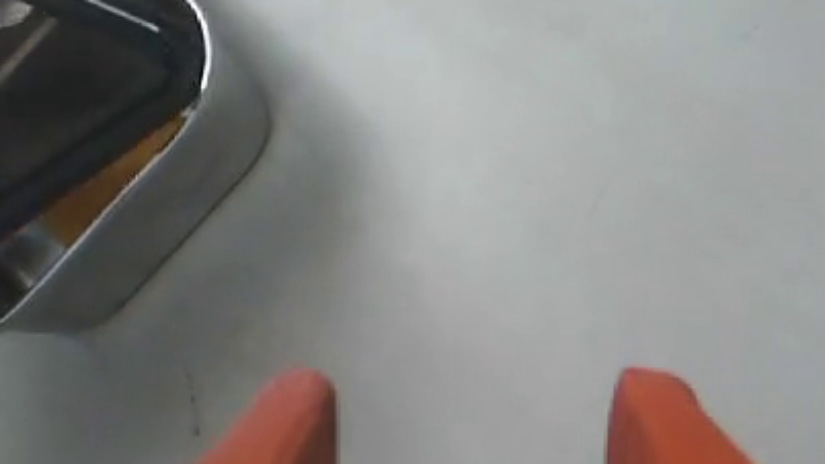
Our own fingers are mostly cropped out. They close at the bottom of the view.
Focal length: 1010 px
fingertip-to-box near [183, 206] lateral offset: Left 4.3 in.
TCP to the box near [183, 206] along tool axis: 10.0 in.
